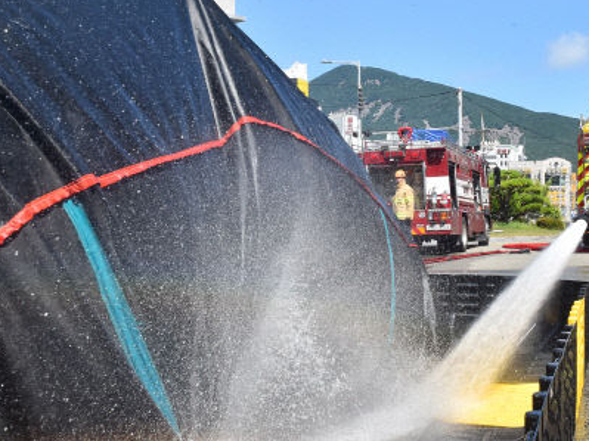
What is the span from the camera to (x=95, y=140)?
6.34 feet

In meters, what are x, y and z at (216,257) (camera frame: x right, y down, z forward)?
(-0.22, 0.10, 2.13)

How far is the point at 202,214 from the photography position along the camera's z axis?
2.13m

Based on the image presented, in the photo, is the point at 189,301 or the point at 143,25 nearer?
the point at 189,301

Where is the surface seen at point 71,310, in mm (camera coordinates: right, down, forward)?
(-491, 198, 1689)

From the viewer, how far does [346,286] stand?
2.85m

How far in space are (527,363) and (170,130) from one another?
3250mm

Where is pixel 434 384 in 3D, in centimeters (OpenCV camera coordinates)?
(72, 84, 377)

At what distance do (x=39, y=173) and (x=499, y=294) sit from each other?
3.51 meters

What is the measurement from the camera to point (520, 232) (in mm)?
25176

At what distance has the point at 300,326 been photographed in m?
2.50

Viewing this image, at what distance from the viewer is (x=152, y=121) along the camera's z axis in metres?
2.14

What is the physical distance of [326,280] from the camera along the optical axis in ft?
8.89

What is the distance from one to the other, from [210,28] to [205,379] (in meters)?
1.26

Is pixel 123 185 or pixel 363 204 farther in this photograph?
pixel 363 204

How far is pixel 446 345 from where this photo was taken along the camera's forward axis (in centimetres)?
417

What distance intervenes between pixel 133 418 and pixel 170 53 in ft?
3.88

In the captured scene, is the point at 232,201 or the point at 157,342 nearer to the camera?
the point at 157,342

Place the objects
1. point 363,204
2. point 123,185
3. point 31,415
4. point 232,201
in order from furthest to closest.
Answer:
point 363,204 > point 232,201 > point 123,185 > point 31,415

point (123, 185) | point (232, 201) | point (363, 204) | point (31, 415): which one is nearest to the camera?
point (31, 415)

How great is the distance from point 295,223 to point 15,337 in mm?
1202

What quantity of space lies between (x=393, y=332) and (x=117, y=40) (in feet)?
5.76

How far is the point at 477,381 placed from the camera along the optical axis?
420 centimetres
